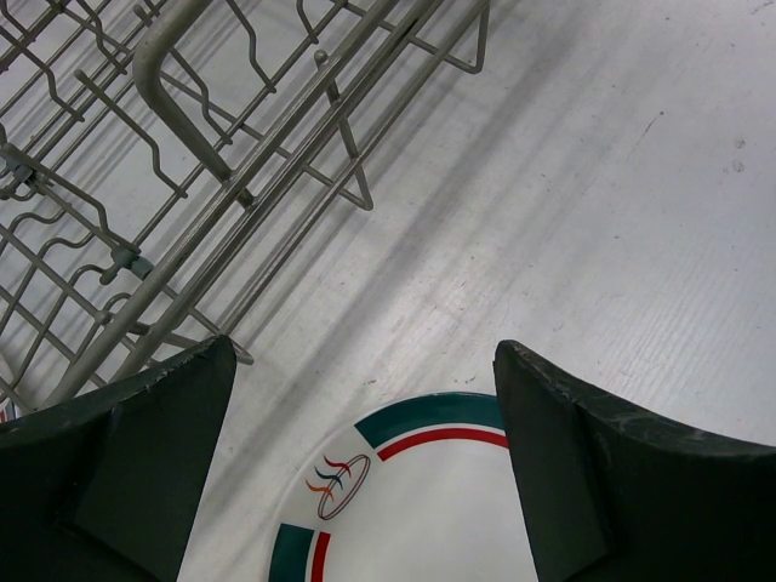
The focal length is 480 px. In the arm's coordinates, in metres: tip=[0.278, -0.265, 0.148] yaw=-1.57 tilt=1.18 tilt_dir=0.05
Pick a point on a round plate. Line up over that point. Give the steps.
Round plate: pixel (405, 497)
Where the gripper would land: (400, 390)
Gap right in the image ≈ 0.003 m
Gap up in the image ≈ -0.058 m
Image right, in the arm's axes = (cos(yaw), sin(yaw)) = (cos(-1.57), sin(-1.57)) = (0.001, -1.000)
Image up, in the arm's axes = (-sin(yaw), cos(yaw)) = (1.000, 0.001)
Move = gap right × image right + gap up × image up = 0.003 × (0.001, -1.000) + (-0.058) × (1.000, 0.001) = (-0.058, -0.003) m
Goal = tip + move = (0.278, -0.265) + (-0.058, -0.003) = (0.220, -0.268) m
Distance to move = √((-0.058)² + (-0.003)²) = 0.058 m
Lined up to begin with (within 0.02 m)? 0.058 ≥ 0.02, so no
